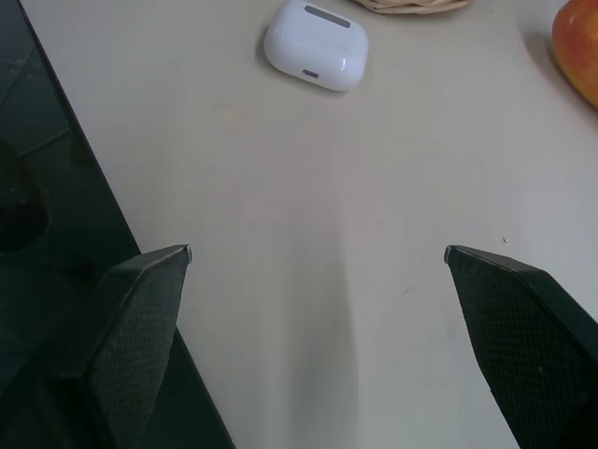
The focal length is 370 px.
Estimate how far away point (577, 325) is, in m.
0.060
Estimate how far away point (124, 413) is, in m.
0.062
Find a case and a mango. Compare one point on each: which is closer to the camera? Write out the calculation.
Case: at (316, 43), depth ≈ 20.0 cm
Mango: at (577, 57), depth ≈ 27.5 cm
Comparison: 20.0 < 27.5
Closer to the camera: case
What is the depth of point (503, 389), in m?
0.074
